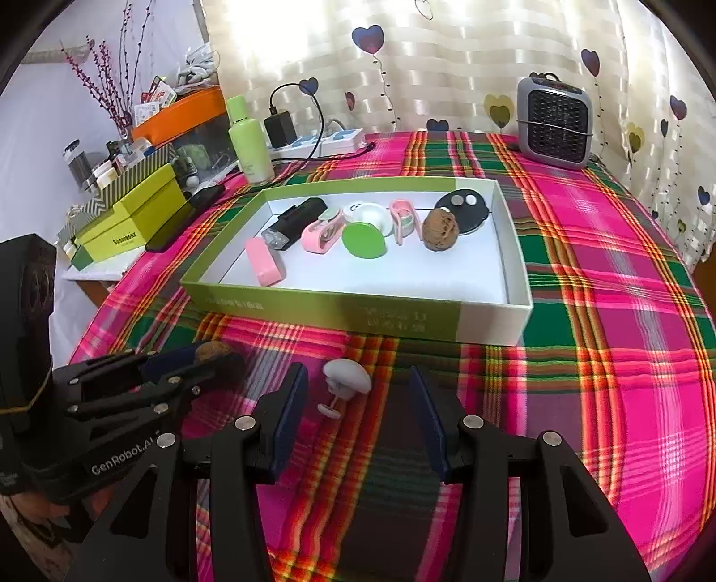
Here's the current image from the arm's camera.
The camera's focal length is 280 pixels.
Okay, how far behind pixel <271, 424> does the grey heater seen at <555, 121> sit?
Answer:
Approximately 6.4 inches.
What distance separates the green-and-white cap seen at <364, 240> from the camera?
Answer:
Approximately 7.8 inches.
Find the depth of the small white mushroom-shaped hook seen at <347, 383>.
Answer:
Approximately 5.0 inches.
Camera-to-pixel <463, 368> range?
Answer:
Approximately 5.4 inches.
